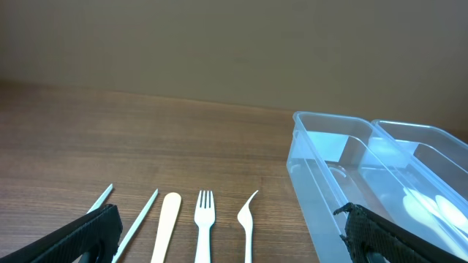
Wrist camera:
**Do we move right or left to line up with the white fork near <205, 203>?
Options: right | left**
left

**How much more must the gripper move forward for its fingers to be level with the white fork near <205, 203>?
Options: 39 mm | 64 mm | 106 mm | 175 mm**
175 mm

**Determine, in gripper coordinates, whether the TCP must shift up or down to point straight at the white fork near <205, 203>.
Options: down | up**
down

